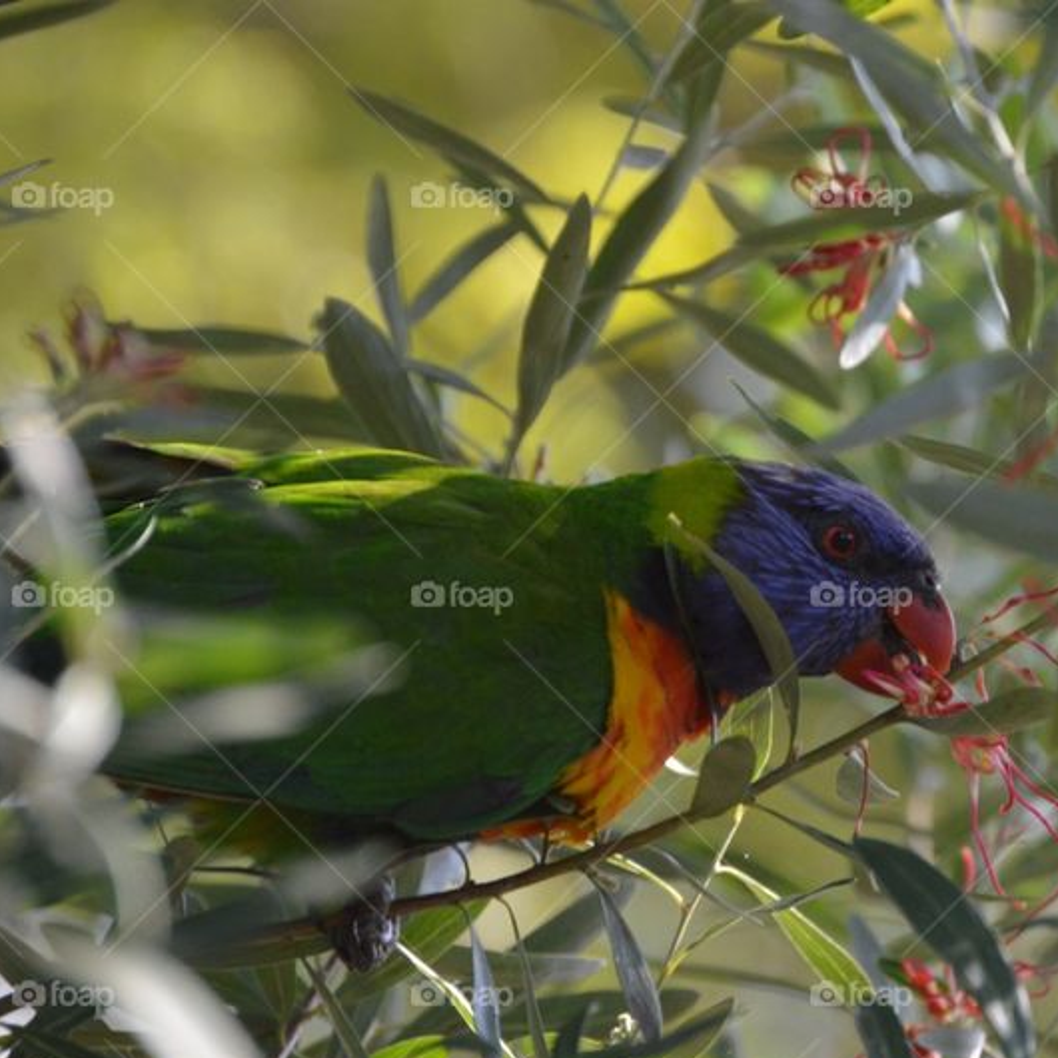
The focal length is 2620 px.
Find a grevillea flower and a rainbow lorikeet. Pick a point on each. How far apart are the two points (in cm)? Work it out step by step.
Grevillea flower: pixel (853, 250), depth ~ 52.4 cm
Rainbow lorikeet: pixel (520, 627), depth ~ 53.2 cm
Gap across the image ~ 10.1 cm
Depth gap = 53.2 - 52.4 = 0.8 cm
Total distance = sqrt(gap across the image**2 + depth gap**2) = sqrt(10.1**2 + 0.8**2) = 10.1 cm
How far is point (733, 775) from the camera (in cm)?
44.1
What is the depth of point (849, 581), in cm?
56.6
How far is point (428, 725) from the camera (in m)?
0.517
